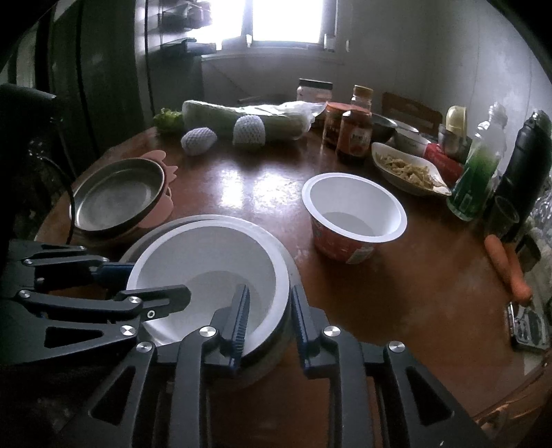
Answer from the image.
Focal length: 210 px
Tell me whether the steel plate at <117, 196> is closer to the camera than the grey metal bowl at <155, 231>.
Nope
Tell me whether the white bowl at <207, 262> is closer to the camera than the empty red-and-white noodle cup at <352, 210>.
Yep
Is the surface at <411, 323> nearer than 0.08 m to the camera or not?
Nope
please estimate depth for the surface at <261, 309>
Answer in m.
I'd estimate 0.148 m.
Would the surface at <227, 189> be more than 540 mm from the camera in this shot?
Nope
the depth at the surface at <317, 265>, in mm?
Depth: 206 mm.
